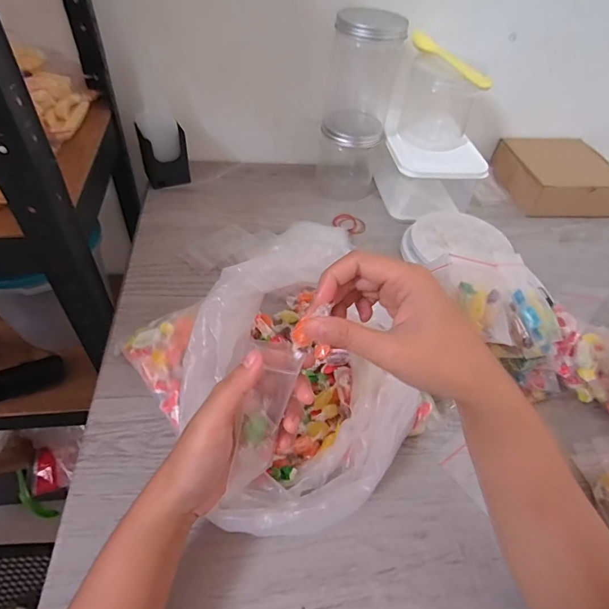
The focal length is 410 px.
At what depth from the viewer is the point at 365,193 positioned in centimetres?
65.7

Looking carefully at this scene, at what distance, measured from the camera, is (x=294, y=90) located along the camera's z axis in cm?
61.2

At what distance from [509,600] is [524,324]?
22.6 cm

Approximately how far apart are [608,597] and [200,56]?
70.5 cm

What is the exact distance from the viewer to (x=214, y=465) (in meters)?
0.234

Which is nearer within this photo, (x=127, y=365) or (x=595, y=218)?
(x=127, y=365)

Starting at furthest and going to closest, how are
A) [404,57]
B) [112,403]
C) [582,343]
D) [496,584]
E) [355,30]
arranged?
1. [404,57]
2. [355,30]
3. [582,343]
4. [112,403]
5. [496,584]

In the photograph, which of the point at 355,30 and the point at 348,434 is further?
the point at 355,30

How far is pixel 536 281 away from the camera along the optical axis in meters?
0.525

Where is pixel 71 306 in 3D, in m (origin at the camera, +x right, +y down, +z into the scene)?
(-0.268, 0.002, 0.469)

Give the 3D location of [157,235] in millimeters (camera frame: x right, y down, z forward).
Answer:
(-203, -96, 562)

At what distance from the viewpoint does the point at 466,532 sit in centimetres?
34.4

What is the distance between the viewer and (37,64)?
1.587 feet

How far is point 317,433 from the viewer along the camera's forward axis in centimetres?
36.6

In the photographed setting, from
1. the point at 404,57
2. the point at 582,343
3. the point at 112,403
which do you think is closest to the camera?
the point at 112,403

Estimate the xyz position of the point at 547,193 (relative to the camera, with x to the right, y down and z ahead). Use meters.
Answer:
(0.380, -0.175, 0.649)

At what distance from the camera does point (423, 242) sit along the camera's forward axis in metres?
0.546

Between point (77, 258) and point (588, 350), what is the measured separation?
0.545m

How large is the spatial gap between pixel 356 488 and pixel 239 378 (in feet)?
0.407

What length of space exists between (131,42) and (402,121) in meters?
0.391

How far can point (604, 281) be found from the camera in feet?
1.921

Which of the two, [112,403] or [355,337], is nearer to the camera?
[355,337]

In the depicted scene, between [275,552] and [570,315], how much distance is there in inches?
15.00
